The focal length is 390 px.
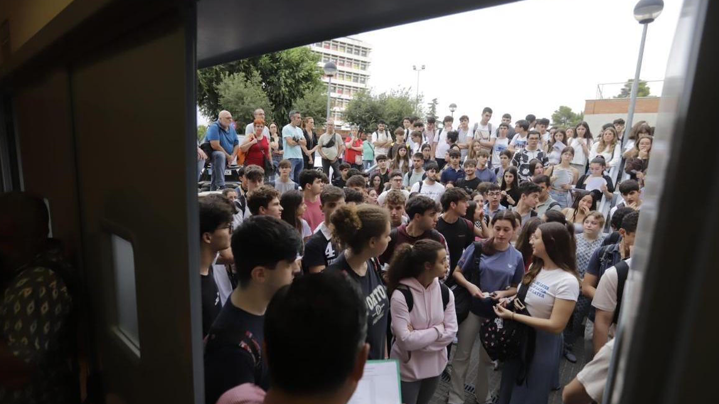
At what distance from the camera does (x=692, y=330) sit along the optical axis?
43cm

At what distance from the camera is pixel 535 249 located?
2.75 meters

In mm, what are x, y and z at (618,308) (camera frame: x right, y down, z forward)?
(1767, 724, 2660)

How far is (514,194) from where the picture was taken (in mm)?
6230

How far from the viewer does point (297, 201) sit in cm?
374

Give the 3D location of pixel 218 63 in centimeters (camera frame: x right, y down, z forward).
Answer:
(-82, -80, 226)

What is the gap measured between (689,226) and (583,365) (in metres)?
4.58

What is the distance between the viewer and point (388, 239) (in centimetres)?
240

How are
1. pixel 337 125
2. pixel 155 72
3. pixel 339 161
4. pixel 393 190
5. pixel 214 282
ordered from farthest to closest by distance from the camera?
pixel 337 125 > pixel 339 161 > pixel 393 190 > pixel 214 282 > pixel 155 72

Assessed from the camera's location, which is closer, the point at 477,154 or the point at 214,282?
the point at 214,282

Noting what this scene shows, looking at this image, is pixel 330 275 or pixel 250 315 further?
pixel 250 315

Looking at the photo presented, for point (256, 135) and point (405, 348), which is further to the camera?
point (256, 135)

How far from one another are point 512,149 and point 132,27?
8.25m

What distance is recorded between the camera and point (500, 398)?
112 inches

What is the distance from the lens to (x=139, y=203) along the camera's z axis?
118cm

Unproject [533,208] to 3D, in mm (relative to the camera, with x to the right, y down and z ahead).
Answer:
(2286, 86, 5128)

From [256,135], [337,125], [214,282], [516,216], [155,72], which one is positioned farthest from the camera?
[337,125]

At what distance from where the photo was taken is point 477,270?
3.47 m

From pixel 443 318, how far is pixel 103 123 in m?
2.19

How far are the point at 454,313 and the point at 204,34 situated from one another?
2.23m

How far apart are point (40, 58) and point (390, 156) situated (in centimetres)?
884

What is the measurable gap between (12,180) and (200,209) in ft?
5.89

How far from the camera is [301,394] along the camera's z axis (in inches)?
37.9
